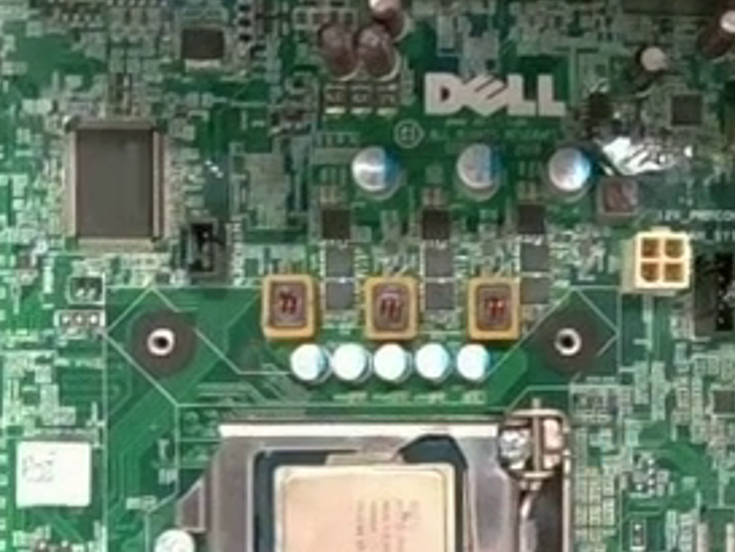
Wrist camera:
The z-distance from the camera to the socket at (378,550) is 190 mm.
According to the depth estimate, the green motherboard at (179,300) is 203 mm from the camera.
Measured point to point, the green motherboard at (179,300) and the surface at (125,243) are 14 mm apart.
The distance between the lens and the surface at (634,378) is 198 mm.
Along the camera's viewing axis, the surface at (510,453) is 196 mm out.
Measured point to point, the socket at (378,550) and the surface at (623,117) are 94 mm apart.
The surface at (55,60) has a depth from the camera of 209 mm.
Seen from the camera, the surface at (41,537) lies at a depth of 200 mm.
